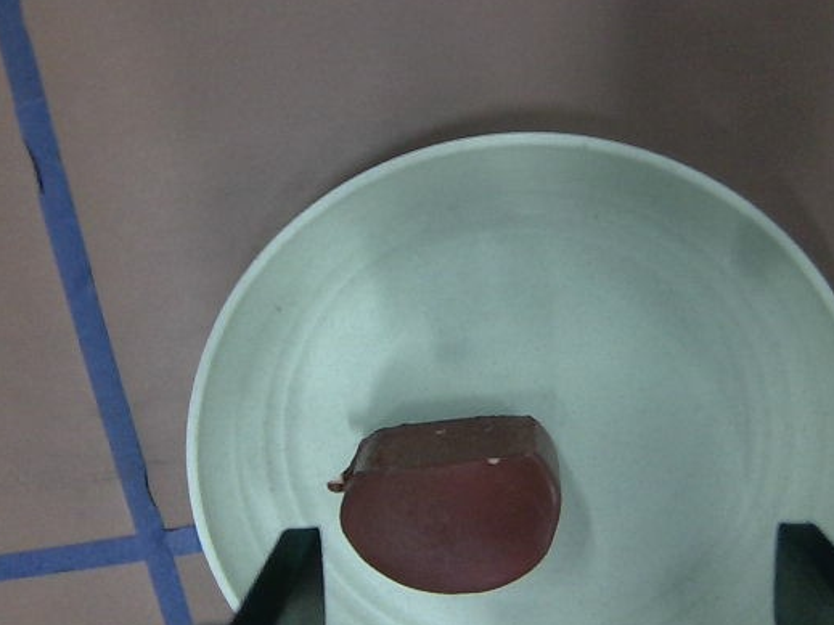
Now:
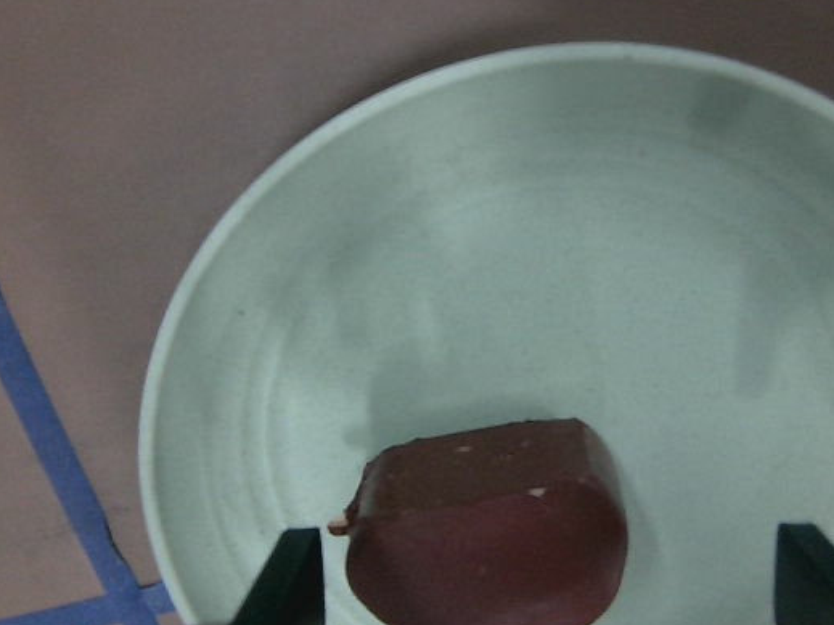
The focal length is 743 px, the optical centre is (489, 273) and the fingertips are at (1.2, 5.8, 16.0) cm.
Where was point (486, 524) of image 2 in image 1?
[452, 482]
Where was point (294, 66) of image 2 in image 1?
[342, 127]
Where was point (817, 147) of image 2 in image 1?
[726, 224]
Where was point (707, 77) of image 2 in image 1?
[642, 166]
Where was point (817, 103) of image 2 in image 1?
[720, 191]
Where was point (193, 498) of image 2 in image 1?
[222, 453]
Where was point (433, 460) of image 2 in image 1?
[415, 438]
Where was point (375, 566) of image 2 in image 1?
[363, 511]
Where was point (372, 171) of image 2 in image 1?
[390, 211]
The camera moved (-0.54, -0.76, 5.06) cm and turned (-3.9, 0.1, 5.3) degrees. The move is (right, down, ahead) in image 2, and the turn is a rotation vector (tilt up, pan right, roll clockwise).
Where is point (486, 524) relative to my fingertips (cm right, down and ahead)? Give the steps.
Match in image 1: (452, 482)
Lens distortion: small
Without the rotation = (452, 482) rotated by (3.9, -0.1, -5.3) degrees = (468, 431)
Shift in y = 431 - 524 = -93 px
Pixels from centre = 431 - 273 = 158 px
Depth = (focal length * move down - pixels from centre * move ahead) / shift = (743 * (-0.76) - 158 * 5.06) / (-93) = (-564.68 - 799.48) / (-93) = -1364.16 / (-93) = 14.7 cm
Right of the camera = (x - centre x) * depth / focal length = (486 - 489) * 14.7 / 743 = -0.1 cm
Down from the camera = (y - centre y) * depth / focal length = (524 - 273) * 14.7 / 743 = 5.0 cm
Offset = (right, down, depth) - fingertips = (-0.1, 5.0, 14.7) - (1.2, 5.8, 16.0) = (-1.3, -0.8, -1.3) cm
Between the fingers? maybe
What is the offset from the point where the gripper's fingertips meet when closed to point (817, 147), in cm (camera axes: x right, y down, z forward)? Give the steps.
Match in image 1: (726, 224)
Lens distortion: small
Without the rotation = (726, 224) rotated by (3.9, -0.1, -5.3) degrees = (718, 151)
Shift in x = 718 - 817 = -99 px
Pixels from centre = 718 - 489 = 229 px
Depth = (focal length * move right - pixels from centre * move ahead) / shift = (743 * (-0.54) - 229 * 5.06) / (-99) = (-401.22 - 1158.74) / (-99) = -1559.96 / (-99) = 15.8 cm
Right of the camera = (x - centre x) * depth / focal length = (817 - 489) * 15.8 / 743 = 7.0 cm
Down from the camera = (y - centre y) * depth / focal length = (147 - 273) * 15.8 / 743 = -2.7 cm
Offset = (right, down, depth) - fingertips = (7.0, -2.7, 15.8) - (1.2, 5.8, 16.0) = (5.8, -8.5, -0.2) cm
Between the fingers? no
